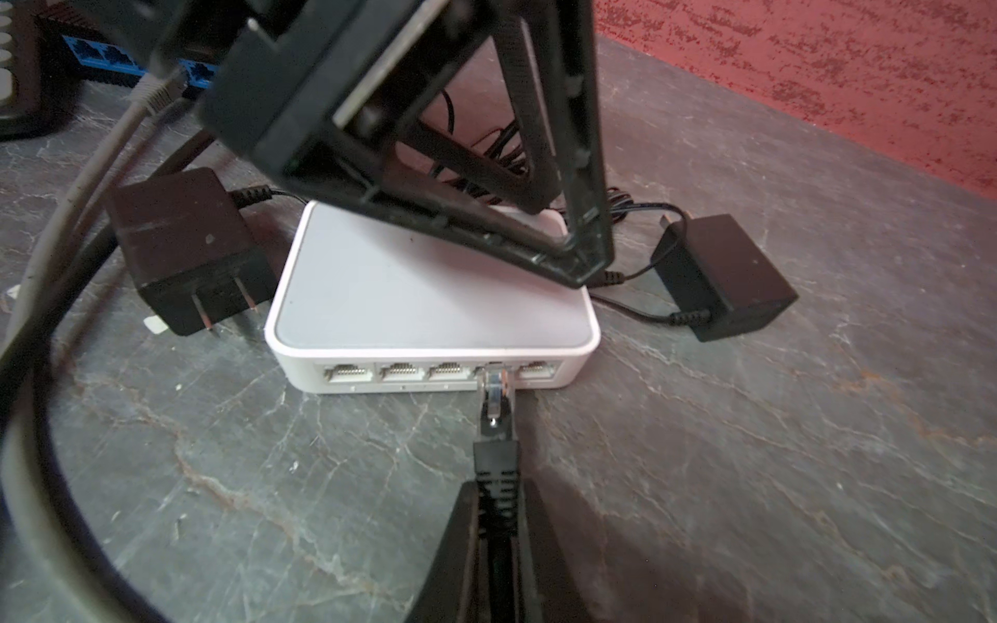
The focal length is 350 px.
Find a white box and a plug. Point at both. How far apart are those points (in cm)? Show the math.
White box: pixel (396, 308), depth ≈ 11.1 cm
Plug: pixel (195, 260), depth ≈ 11.1 cm
Offset across the image ≈ 6.5 cm
Depth offset = 11.1 - 11.1 = 0.0 cm
Straight-line distance = √(offset across the image² + depth offset²) = √(6.5² + 0.0²) = 6.5 cm
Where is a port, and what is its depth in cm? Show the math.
Position in the image: (348, 373)
Edges: (324, 373), (372, 372)
Apparent size = √((372 - 324)² + (373 - 372)²) = 48 px
True size ≈ 1.4 cm
Depth = focal length · true size / apparent size = 350 · 1.4 / 48 = 10.2 cm
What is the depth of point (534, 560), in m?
0.067
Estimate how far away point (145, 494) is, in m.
0.095
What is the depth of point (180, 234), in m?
0.116
